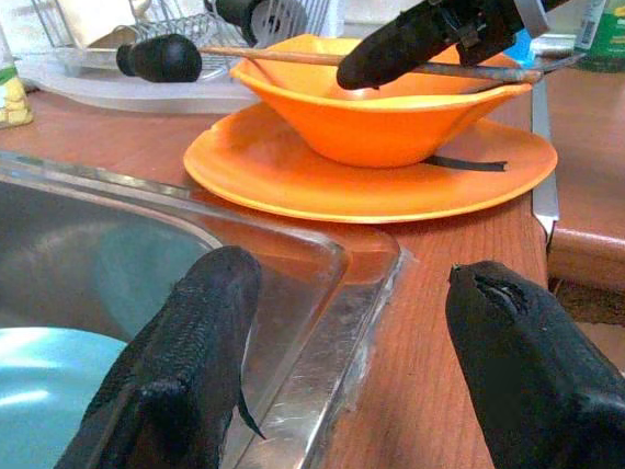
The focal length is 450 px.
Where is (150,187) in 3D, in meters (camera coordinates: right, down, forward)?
(-0.098, -0.028, 0.265)

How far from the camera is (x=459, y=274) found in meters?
0.10

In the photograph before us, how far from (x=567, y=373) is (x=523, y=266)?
16.3 cm

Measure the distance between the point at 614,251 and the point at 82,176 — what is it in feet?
1.05

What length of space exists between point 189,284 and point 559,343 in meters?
0.06

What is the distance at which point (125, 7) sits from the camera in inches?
18.10

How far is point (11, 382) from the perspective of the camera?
274 mm

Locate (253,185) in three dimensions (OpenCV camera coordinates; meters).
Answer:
(-0.034, -0.027, 0.252)

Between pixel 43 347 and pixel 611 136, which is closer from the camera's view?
pixel 43 347

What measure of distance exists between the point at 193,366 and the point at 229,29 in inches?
21.49

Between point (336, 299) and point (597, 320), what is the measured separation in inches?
8.05

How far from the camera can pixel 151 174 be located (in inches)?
11.52

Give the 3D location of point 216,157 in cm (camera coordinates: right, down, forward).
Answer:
(-6.1, -4.8, 27.8)

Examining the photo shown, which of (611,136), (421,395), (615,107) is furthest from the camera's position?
(615,107)

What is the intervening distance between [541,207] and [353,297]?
0.472 ft

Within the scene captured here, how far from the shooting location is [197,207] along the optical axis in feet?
0.79

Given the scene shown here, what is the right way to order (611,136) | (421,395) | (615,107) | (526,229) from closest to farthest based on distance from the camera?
(421,395), (526,229), (611,136), (615,107)

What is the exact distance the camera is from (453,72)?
246 millimetres

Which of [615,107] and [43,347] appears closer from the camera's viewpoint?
[43,347]

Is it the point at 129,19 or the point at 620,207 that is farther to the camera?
the point at 129,19

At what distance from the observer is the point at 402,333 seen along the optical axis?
17.5 centimetres

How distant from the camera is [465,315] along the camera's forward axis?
92 millimetres

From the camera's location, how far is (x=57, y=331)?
0.30 m
